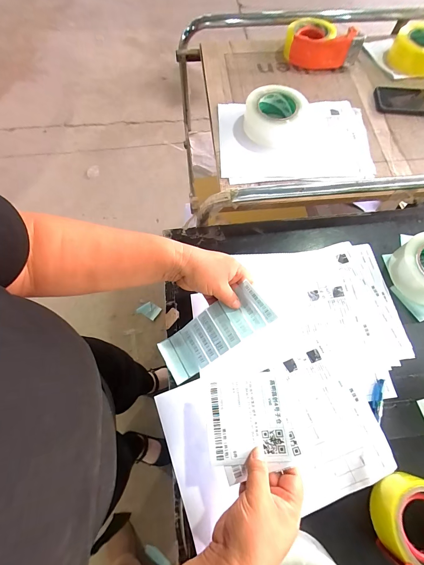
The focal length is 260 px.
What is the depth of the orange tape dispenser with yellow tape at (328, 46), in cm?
61.5
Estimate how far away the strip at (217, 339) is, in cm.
40.6
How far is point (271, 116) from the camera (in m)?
0.53
